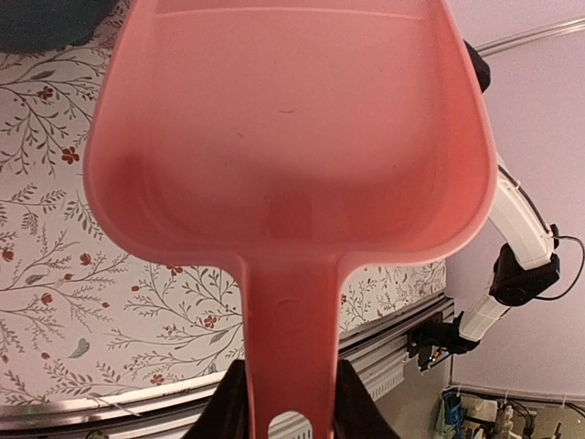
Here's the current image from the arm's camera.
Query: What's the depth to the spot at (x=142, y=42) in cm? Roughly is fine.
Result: Around 11 cm.
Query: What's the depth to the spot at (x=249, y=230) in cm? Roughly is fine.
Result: Around 11 cm.
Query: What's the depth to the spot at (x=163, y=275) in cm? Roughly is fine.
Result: Around 31 cm.
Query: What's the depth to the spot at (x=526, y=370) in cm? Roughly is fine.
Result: Around 62 cm.
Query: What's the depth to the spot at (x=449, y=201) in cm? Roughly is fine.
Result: Around 10 cm.
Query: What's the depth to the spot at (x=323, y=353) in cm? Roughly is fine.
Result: Around 8 cm.
